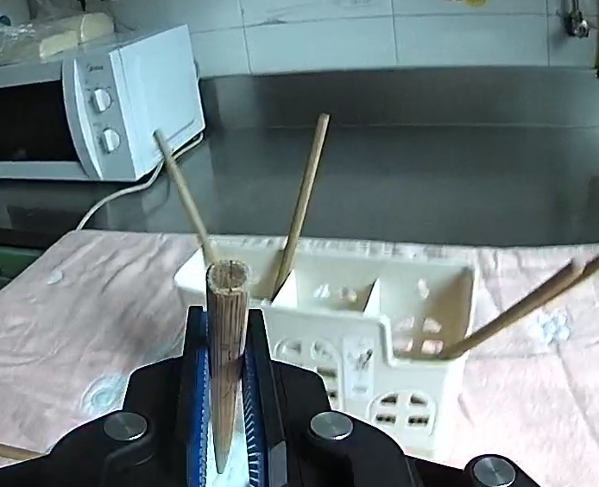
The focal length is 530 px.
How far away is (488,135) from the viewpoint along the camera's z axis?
1000 mm

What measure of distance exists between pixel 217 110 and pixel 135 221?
487 mm

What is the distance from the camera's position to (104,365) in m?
0.49

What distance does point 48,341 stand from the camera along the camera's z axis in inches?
20.50

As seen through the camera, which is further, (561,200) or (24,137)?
(24,137)

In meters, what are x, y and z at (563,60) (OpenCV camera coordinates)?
(0.563, -0.360, 0.965)

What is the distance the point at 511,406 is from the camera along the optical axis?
0.40 m

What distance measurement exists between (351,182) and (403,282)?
0.52 metres

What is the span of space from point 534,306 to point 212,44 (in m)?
1.05

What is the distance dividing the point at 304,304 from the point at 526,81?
85.4 centimetres

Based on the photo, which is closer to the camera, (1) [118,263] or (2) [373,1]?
(1) [118,263]

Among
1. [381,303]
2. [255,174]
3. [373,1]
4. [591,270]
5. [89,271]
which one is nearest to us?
[591,270]

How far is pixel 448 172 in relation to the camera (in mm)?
859

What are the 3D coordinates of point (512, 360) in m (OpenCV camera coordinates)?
(0.193, 0.107, 0.445)

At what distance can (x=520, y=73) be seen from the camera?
990mm

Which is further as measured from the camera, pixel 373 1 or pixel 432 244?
pixel 373 1

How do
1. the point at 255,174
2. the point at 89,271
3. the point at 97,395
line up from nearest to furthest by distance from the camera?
the point at 97,395, the point at 89,271, the point at 255,174

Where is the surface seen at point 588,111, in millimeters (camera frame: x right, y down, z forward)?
(623, -257, 986)

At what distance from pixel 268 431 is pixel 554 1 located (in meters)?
1.11

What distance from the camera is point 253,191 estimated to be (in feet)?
2.83

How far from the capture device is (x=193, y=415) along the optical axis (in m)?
0.09

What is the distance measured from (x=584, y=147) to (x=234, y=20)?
781mm

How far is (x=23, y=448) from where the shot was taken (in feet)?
1.27
